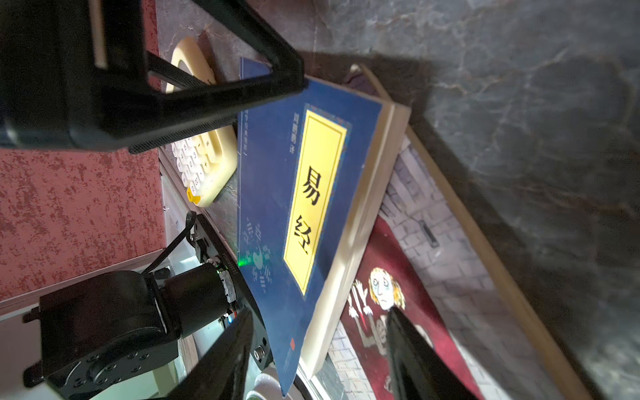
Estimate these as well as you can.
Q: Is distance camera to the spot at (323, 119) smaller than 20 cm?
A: yes
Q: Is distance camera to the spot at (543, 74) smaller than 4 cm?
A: no
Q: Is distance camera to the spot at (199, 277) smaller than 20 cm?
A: no
